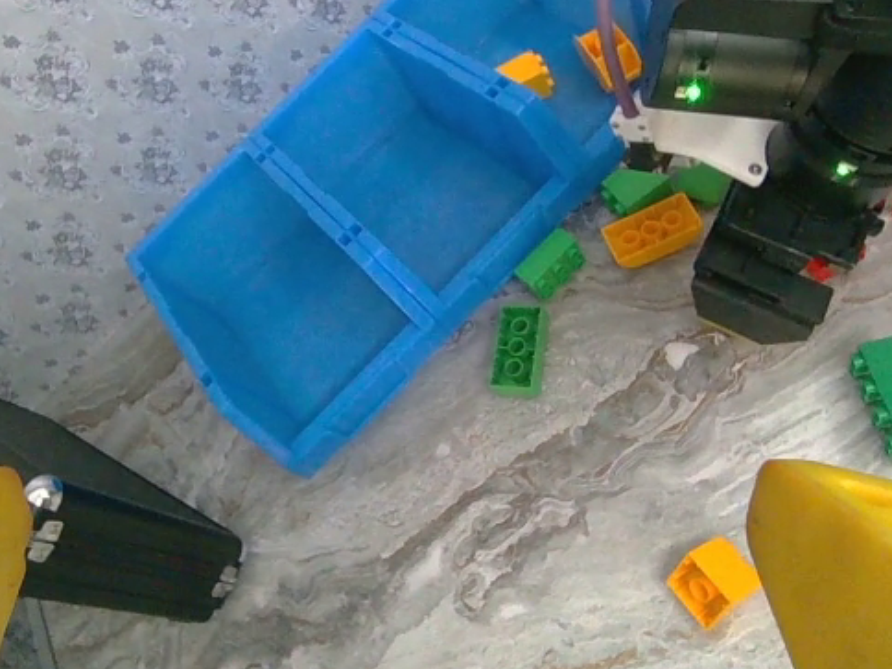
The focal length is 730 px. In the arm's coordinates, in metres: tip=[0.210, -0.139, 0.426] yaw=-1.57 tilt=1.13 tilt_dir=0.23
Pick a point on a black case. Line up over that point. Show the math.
Black case: pixel (117, 544)
Spot straight below the gripper: below the image
Error right in the image ≈ -0.312 m
Error up in the image ≈ 0.079 m
Image right, in the arm's axes = (cos(yaw), sin(yaw)) = (cos(-1.57), sin(-1.57)) = (0.001, -1.000)
Image up, in the arm's axes = (-sin(yaw), cos(yaw)) = (1.000, 0.001)
Move = error right × image right + error up × image up = -0.312 × (0.001, -1.000) + 0.079 × (1.000, 0.001) = (0.079, 0.312) m
Target = tip + move = (0.210, -0.139) + (0.079, 0.312) = (0.289, 0.173) m
Distance to move = √(0.079² + 0.312²) = 0.322 m
Lined up before moving (within 0.02 m)? 0.322 ≥ 0.02, so no
